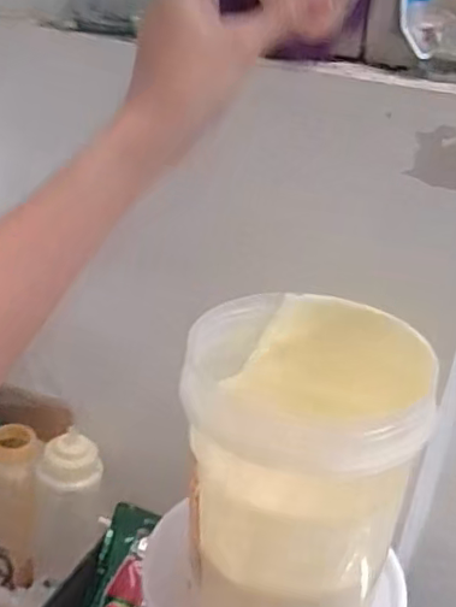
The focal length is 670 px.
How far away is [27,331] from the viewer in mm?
289

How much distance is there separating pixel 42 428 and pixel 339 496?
1.499ft

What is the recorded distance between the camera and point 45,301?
29.2cm

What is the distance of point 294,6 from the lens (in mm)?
324

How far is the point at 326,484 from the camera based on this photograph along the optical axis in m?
0.397

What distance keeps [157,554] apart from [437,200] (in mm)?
355

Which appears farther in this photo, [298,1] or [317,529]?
[317,529]

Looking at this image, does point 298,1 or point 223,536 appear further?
point 223,536

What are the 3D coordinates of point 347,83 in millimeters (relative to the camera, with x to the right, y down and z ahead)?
(90, -167, 515)

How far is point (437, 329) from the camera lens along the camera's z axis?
55.5 cm

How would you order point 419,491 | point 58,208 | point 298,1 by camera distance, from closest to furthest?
point 58,208, point 298,1, point 419,491

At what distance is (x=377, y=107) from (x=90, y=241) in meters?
0.300

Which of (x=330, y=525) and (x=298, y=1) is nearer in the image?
(x=298, y=1)

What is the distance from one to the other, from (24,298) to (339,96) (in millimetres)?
334

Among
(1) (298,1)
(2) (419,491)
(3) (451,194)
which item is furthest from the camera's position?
(2) (419,491)

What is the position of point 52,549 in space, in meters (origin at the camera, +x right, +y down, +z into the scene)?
(-0.207, 0.290, 0.782)

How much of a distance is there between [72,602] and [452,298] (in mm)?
507

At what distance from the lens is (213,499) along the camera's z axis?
432 millimetres

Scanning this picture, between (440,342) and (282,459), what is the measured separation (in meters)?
0.219

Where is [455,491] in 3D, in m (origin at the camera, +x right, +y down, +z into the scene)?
(0.205, 0.170, 0.609)

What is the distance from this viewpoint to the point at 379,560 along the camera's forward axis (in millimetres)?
474

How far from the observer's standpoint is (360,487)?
15.62 inches

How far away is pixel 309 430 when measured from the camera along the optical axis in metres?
0.397
